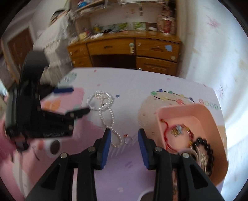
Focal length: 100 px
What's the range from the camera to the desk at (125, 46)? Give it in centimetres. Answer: approx. 65.1 cm
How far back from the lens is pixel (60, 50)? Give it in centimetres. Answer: approx. 84.4 cm
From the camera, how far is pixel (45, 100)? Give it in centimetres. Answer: approx. 30.1 cm
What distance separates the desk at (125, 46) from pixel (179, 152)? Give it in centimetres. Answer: approx. 76.9 cm
